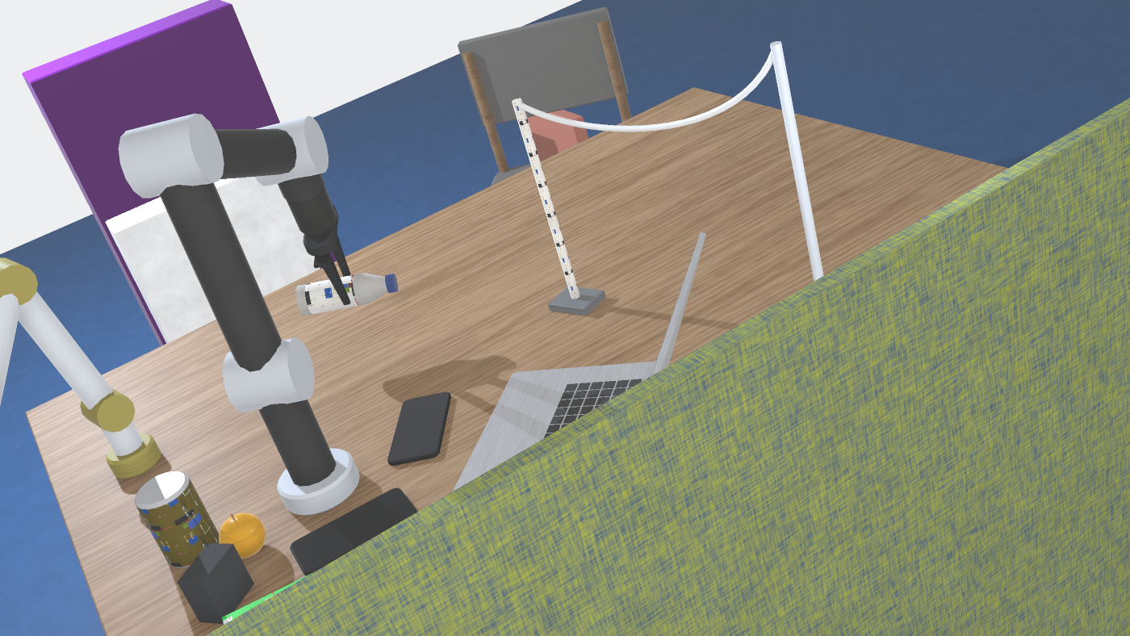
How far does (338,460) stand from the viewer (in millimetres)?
1638

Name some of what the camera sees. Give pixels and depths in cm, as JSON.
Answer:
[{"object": "phone", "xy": [351, 530], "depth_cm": 153.7}, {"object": "can", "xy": [176, 517], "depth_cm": 153.8}]

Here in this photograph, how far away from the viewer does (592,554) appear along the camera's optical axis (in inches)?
41.48

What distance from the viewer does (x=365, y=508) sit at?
1572mm

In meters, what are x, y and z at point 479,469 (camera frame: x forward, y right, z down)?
(1.572, -0.113, 0.200)

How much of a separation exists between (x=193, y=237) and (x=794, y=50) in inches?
156.25

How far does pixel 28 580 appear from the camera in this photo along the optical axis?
3110mm

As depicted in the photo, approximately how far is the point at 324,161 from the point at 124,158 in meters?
0.380

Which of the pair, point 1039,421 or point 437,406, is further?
point 437,406

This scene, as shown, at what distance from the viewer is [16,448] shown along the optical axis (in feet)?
12.368

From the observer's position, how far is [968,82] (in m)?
4.241

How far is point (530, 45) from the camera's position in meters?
3.226

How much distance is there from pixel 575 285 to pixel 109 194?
1825 millimetres

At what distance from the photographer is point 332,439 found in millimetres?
1758

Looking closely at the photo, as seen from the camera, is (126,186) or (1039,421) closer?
(1039,421)

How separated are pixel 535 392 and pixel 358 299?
1.213ft

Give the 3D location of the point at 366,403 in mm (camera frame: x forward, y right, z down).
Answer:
(1822, -303, 130)

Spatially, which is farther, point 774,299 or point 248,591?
point 774,299
